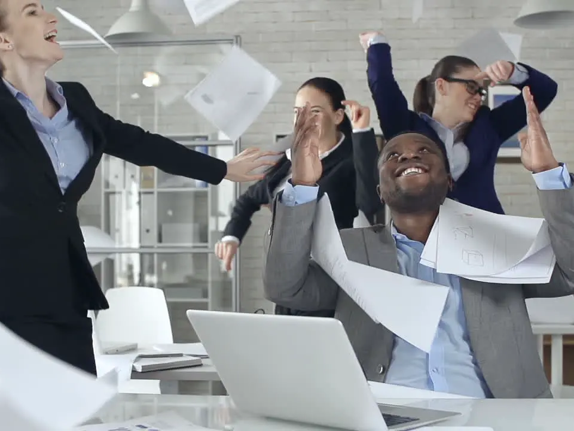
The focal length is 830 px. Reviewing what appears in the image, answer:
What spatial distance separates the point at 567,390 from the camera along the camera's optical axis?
3.36m

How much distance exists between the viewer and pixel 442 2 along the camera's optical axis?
612 centimetres

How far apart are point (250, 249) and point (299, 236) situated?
4.33 m

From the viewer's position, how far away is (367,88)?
5994 millimetres

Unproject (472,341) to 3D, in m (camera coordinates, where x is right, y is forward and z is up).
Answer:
(0.41, 1.84, -0.28)

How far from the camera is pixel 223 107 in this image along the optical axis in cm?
305

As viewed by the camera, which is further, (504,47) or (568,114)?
(568,114)

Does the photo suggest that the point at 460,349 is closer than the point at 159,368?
Yes

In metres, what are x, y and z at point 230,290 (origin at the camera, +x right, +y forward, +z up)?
(-0.37, 5.36, -0.49)

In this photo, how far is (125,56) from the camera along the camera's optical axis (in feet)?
17.2

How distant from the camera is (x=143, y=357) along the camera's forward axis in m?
2.56

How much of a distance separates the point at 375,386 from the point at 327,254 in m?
0.38

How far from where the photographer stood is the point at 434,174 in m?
2.02

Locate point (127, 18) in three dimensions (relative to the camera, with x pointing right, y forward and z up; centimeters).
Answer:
(-84, 439, 104)

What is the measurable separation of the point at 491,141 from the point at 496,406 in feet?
4.62

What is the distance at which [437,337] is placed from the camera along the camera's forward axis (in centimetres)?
187

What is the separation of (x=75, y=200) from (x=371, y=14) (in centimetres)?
473

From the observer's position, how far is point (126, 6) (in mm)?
6417

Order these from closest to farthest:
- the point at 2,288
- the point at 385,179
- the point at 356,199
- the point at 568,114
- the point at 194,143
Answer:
the point at 2,288 < the point at 385,179 < the point at 356,199 < the point at 194,143 < the point at 568,114

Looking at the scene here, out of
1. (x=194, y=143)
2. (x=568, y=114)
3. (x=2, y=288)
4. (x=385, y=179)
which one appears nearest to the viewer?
(x=2, y=288)

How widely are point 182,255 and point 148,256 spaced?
8.6 inches

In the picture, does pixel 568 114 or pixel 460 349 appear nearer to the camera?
pixel 460 349

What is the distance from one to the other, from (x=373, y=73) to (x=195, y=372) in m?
1.11
